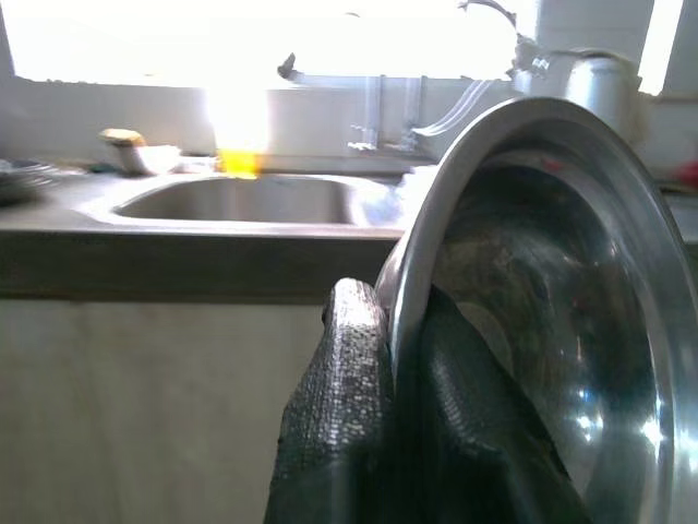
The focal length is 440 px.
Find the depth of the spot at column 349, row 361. 67 mm.
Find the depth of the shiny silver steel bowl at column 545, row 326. 171 mm.
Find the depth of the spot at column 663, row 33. 941 mm.
